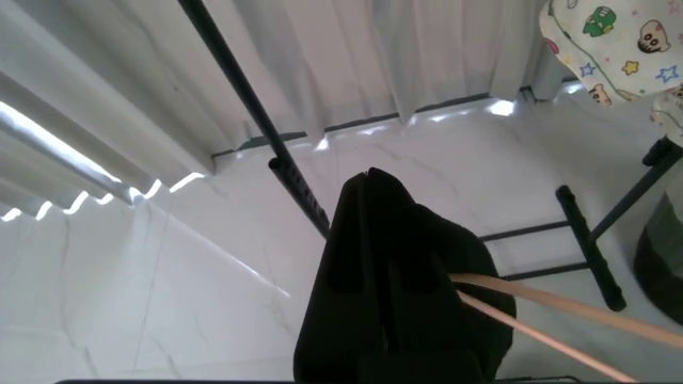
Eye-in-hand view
Prompt: Does the point at (287, 261) fall at a range of less than 6.3 feet from the camera? Answer yes or no.
Response: yes

Prompt: I'd like the distance from the camera to the point at (481, 77). Use feet. Number only.
Response: 4.6

Prompt: Estimate, in the real 3D scene, the distance from the point at (120, 155) to the point at (287, 261). Use feet. Number only.
Response: 2.9

Prompt: How much distance separates the camera from the point at (624, 20), in feet? Number only.
Response: 1.8

Prompt: whats closer to the camera the point at (239, 21) or the point at (501, 160)
Response: point at (239, 21)

Prompt: camera to the point at (120, 155) distance pls
Use feet. Number only.
Response: 4.9

